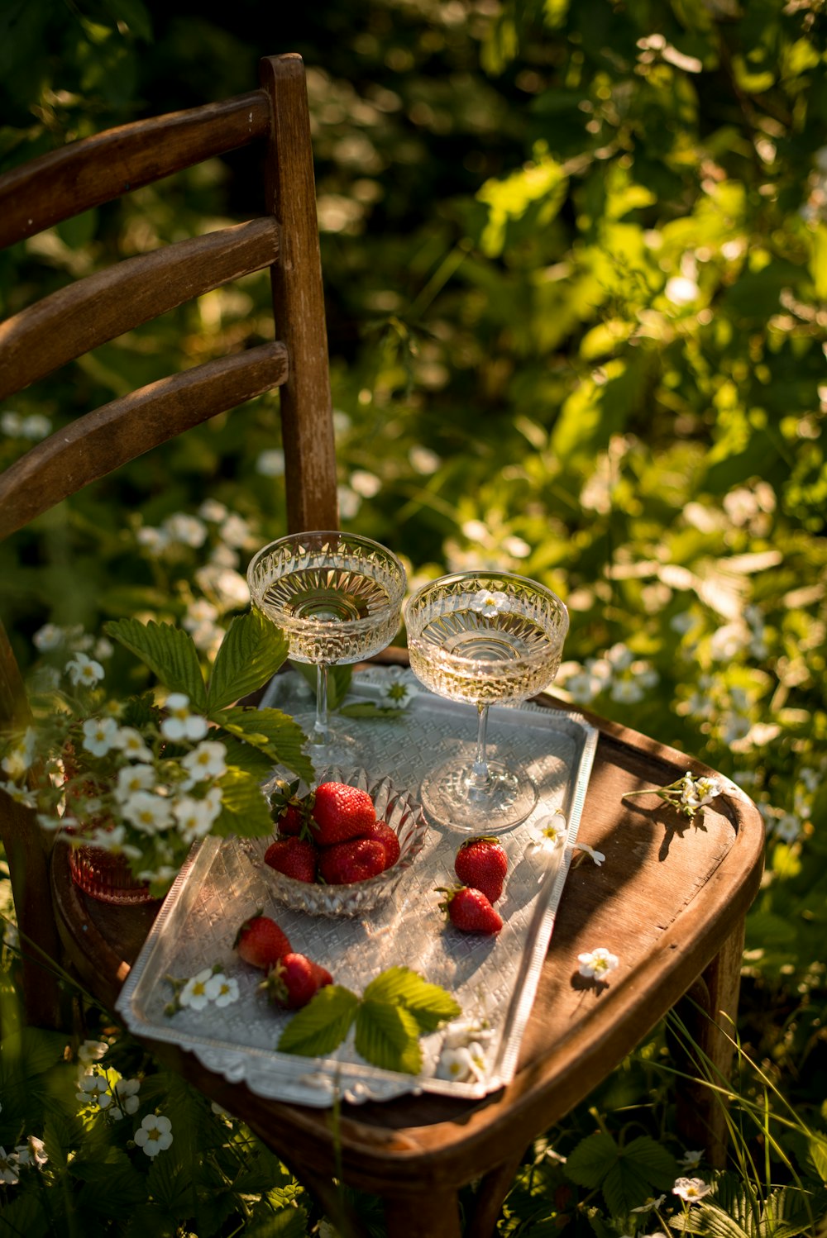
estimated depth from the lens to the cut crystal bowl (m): 0.968
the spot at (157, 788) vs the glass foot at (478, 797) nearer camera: spot at (157, 788)
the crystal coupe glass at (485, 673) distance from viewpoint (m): 1.010
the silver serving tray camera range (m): 0.983
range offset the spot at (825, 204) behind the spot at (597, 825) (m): 0.407
